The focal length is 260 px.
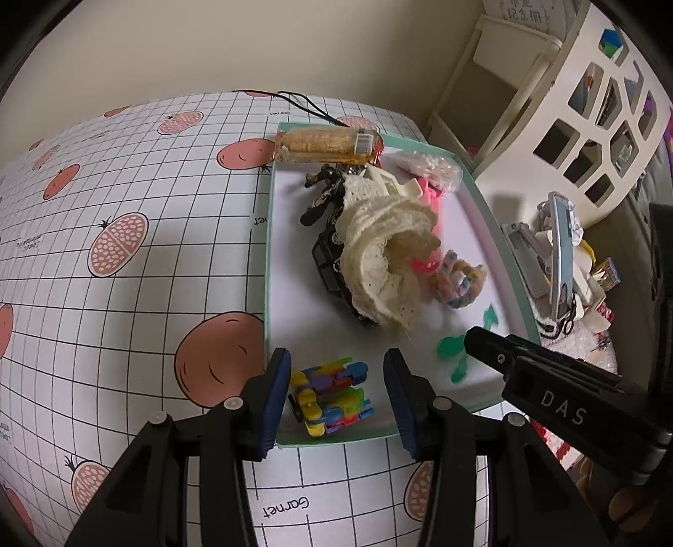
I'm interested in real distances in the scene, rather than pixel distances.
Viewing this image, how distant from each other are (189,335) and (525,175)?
0.42 metres

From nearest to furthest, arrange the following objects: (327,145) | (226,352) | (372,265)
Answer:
(372,265), (226,352), (327,145)

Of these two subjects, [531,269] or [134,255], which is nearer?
[134,255]

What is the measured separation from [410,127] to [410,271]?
0.35 meters

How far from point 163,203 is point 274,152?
11.6 centimetres

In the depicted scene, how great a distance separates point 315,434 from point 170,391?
0.10 meters

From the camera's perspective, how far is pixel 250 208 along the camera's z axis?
0.697 feet

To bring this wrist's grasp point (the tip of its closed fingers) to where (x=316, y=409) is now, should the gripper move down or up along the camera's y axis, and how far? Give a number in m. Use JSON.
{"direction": "down", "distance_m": 0.023}

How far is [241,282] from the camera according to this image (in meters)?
0.18

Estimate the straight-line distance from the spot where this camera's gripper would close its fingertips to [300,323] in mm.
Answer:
49

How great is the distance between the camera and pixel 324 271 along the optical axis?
0.17 meters

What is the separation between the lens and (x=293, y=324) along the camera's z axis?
0.17m

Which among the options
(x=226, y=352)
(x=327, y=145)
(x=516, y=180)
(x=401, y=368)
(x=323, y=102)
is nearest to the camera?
(x=401, y=368)

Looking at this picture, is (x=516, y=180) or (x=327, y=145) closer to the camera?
(x=327, y=145)

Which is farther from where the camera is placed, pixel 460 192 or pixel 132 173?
pixel 460 192

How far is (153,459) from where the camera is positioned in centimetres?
4.6

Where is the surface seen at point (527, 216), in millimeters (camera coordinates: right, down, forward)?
(315, -119, 321)

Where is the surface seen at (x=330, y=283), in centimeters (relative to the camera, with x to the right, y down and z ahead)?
(-0.2, -0.4, 16.7)

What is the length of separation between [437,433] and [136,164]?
0.36 metres

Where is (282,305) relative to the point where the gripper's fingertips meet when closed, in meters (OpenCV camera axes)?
(-0.035, -0.024, 0.045)

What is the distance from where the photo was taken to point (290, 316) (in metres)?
0.17

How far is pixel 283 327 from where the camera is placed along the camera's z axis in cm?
16.9

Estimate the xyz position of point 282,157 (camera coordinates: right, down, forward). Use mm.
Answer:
(-46, -116, 204)

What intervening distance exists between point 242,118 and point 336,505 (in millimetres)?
428

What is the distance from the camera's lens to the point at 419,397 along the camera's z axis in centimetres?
8.0

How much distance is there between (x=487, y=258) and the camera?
246mm

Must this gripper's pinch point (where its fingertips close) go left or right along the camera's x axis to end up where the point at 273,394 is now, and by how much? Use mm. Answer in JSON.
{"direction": "left", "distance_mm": 22}
